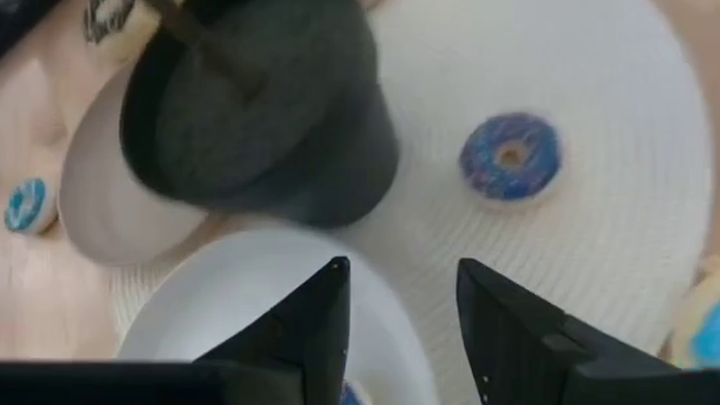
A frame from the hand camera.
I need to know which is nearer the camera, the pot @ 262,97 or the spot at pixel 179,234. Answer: pot @ 262,97
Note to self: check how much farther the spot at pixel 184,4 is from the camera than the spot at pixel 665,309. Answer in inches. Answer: 1.6
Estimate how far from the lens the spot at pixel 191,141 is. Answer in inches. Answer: 7.6
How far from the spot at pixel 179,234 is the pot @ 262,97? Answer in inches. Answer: 5.8
